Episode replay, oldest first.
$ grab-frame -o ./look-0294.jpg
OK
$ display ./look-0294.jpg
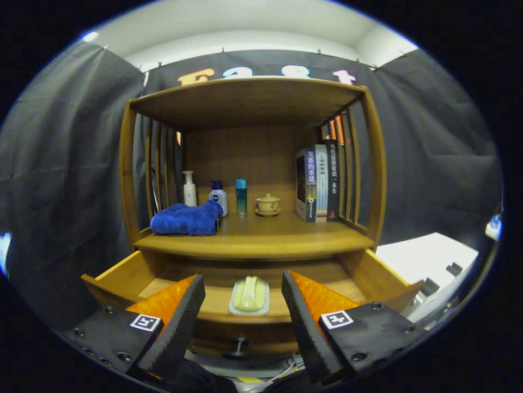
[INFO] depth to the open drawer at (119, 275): 9.5 inches
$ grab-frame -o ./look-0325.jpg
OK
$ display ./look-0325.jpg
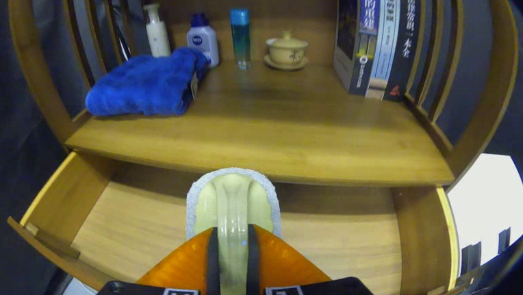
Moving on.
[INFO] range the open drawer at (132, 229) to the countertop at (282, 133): 11.1 inches
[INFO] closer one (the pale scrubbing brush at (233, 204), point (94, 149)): the pale scrubbing brush at (233, 204)
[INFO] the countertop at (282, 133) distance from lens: 11.3 inches
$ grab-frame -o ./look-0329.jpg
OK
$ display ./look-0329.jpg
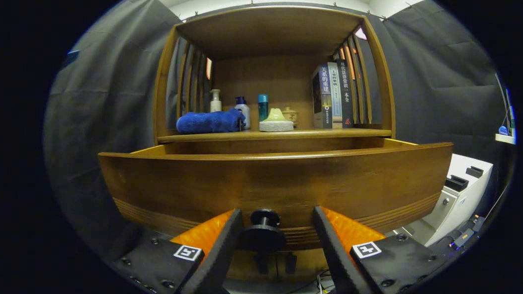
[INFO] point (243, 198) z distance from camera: 5.7 inches
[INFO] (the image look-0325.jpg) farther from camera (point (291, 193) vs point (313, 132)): point (291, 193)
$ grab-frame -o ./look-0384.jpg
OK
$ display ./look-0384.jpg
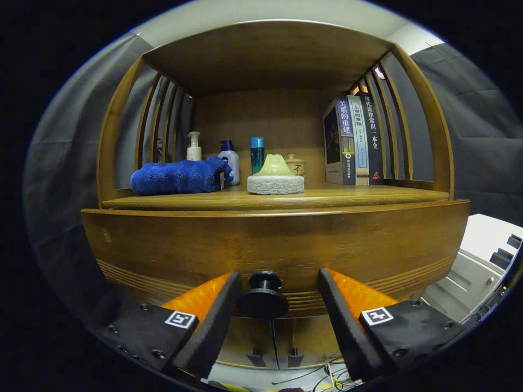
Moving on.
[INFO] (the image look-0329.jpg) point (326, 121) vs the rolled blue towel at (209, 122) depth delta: 3.5 inches
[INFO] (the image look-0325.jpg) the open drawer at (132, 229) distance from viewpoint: 11.3 inches
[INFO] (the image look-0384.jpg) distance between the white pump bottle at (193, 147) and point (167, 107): 7.0 inches
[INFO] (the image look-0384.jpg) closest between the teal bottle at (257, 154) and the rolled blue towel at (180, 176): the rolled blue towel
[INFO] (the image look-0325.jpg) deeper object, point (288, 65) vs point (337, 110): point (288, 65)
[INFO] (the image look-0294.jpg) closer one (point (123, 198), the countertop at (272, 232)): point (123, 198)
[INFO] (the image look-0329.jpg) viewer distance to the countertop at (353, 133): 11.7 inches
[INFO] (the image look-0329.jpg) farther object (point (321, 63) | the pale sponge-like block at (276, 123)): point (321, 63)
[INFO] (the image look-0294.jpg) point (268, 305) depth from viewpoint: 11.2 inches
